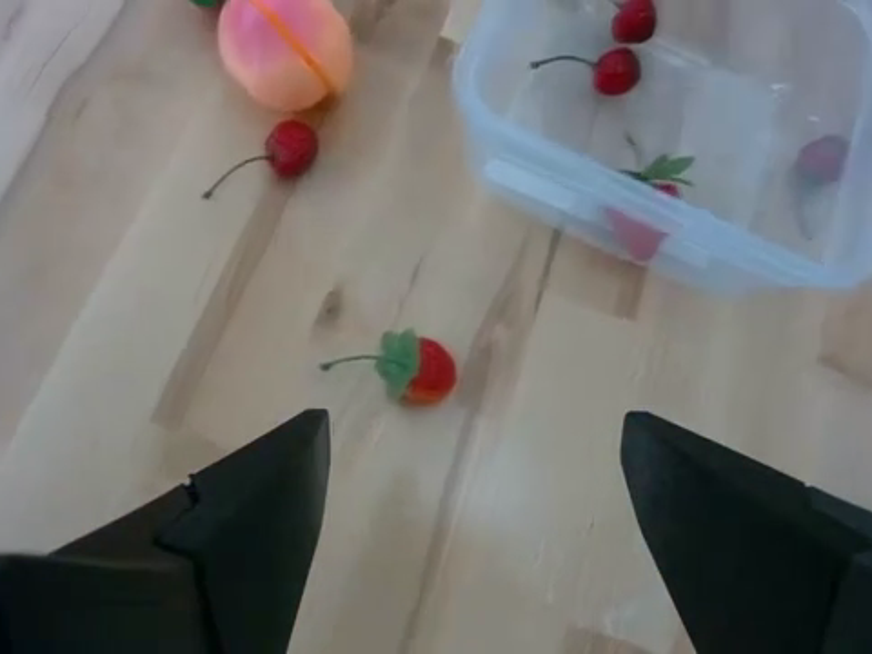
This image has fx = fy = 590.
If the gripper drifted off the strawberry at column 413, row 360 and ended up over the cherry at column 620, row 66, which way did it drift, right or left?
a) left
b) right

b

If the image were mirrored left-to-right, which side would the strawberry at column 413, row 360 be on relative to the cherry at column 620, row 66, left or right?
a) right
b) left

a

